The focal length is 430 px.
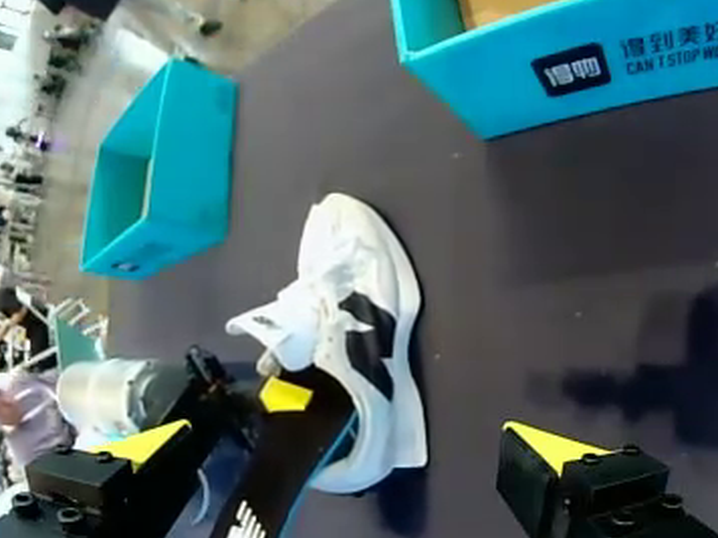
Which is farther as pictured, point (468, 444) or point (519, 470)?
point (468, 444)

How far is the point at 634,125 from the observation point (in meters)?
0.29

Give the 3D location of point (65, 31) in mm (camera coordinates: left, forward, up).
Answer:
(4581, 4711, 3789)

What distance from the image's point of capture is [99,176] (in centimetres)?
79.4

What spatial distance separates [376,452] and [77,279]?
465.4 centimetres

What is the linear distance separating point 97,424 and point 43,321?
3970mm

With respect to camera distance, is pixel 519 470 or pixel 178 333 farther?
pixel 178 333

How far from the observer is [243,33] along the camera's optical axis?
7.689 ft

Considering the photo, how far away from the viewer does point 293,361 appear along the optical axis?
32.5 cm

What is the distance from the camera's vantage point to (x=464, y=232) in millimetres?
382

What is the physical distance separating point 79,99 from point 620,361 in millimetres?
6887

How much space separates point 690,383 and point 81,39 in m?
7.52

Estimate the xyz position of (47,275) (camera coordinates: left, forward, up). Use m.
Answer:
(4.214, 4.630, -0.064)

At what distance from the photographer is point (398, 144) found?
1.463 ft

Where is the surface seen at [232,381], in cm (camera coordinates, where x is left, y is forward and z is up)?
(11.7, 37.4, -10.5)

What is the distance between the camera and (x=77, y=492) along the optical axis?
0.200 ft

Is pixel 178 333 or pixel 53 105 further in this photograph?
pixel 53 105

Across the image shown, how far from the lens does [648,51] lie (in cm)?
22.2

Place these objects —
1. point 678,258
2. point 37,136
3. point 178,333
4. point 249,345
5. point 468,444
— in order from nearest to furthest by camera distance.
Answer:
point 678,258, point 468,444, point 249,345, point 178,333, point 37,136

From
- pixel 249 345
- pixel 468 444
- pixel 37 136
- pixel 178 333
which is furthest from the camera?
pixel 37 136

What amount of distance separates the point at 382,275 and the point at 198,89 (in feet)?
1.58

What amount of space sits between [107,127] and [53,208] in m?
1.94

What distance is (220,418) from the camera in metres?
0.36
